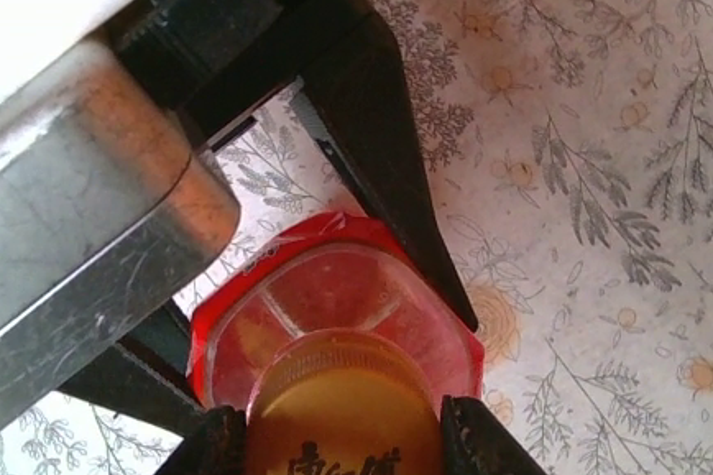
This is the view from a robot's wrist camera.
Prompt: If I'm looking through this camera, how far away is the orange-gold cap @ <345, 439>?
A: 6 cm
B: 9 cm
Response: B: 9 cm

